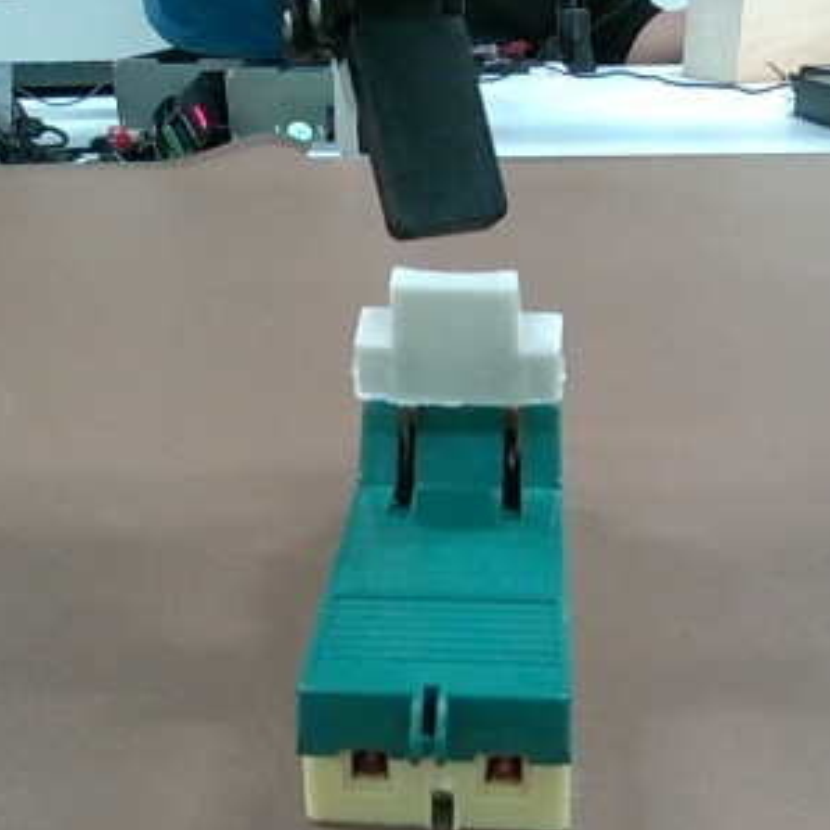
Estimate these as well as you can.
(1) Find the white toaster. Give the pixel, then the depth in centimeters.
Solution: Can't see any white toaster.
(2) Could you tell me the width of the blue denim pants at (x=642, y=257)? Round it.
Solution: No blue denim pants visible.
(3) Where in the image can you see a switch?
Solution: (x=435, y=636)
